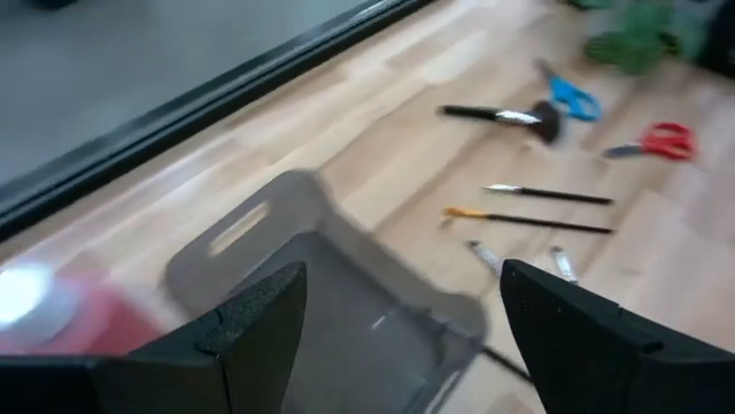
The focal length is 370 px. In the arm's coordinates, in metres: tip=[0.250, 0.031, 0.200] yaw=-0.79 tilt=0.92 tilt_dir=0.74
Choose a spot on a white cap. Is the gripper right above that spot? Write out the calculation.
White cap: at (39, 300)
Spot straight below the gripper: (371, 384)
Error right in the picture ≈ -0.144 m
Error up in the picture ≈ 0.008 m
Picture right, in the arm's axes = (cos(yaw), sin(yaw)) = (cos(-0.79), sin(-0.79)) = (0.704, -0.710)
Picture up, in the arm's axes = (-sin(yaw), cos(yaw)) = (0.710, 0.704)
Move = error right × picture right + error up × picture up = -0.144 × (0.704, -0.710) + 0.008 × (0.710, 0.704) = (-0.096, 0.108) m
New position = tip + move = (0.250, 0.031) + (-0.096, 0.108) = (0.154, 0.139) m
Length of the move = √((-0.096)² + 0.108²) = 0.144 m
Lined up (within 0.02 m)? 0.144 ≥ 0.02, so no
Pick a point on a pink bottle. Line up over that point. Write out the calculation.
Pink bottle: at (64, 315)
Spot straight below the gripper: (371, 384)
Error right in the picture ≈ -0.145 m
Error up in the picture ≈ 0.007 m
Picture right, in the arm's axes = (cos(yaw), sin(yaw)) = (cos(-0.79), sin(-0.79)) = (0.704, -0.710)
Picture up, in the arm's axes = (-sin(yaw), cos(yaw)) = (0.710, 0.704)
Move = error right × picture right + error up × picture up = -0.145 × (0.704, -0.710) + 0.007 × (0.710, 0.704) = (-0.097, 0.108) m
New position = tip + move = (0.250, 0.031) + (-0.097, 0.108) = (0.153, 0.139) m
Length of the move = √((-0.097)² + 0.108²) = 0.145 m
Lined up to begin with (within 0.02 m)? 0.145 ≥ 0.02, so no
